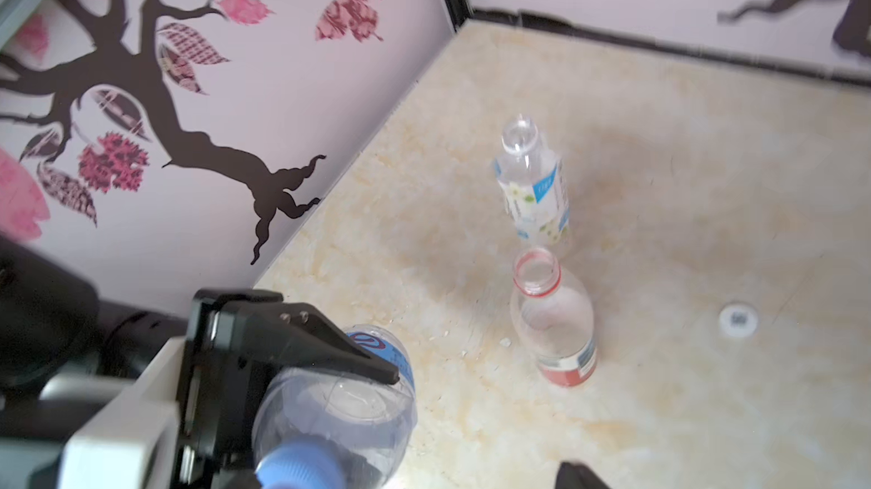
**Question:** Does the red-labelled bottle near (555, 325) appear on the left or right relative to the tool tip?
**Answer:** right

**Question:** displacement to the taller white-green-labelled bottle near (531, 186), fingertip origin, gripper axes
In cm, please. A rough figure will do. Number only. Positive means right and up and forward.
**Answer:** (11, 0, 28)

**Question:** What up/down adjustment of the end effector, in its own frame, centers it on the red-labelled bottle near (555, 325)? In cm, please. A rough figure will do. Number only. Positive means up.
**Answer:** -7

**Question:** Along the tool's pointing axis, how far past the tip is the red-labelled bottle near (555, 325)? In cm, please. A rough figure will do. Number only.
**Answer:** 18

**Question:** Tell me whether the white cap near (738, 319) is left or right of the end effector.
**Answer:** right

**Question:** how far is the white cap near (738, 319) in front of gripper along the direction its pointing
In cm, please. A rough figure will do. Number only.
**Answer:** 26

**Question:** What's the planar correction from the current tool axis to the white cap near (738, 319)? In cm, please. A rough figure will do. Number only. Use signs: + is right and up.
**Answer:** (33, -12)

